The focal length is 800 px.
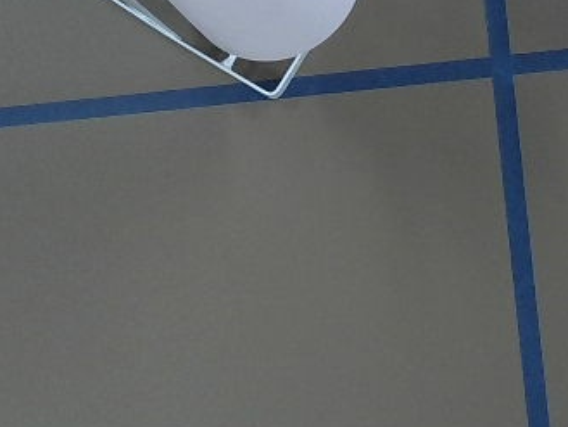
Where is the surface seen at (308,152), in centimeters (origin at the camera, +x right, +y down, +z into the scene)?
(1.2, -3.0, 39.1)

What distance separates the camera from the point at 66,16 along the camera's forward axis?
400 millimetres

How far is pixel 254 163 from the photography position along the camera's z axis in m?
0.393

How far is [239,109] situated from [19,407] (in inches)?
7.20

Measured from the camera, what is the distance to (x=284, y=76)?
0.382 m

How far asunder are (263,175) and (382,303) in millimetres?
85

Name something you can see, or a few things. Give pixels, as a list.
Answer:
- cup rack [230, 63]

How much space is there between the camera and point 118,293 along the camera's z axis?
15.80 inches

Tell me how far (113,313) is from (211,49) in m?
0.139

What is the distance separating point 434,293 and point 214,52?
0.158 m

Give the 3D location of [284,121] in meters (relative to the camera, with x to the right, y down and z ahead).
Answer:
(0.000, -0.045, 0.391)

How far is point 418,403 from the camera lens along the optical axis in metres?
0.389

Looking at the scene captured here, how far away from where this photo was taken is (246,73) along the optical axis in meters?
0.391

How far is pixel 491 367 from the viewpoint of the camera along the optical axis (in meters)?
0.386

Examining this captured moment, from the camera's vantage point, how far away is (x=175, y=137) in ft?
1.301
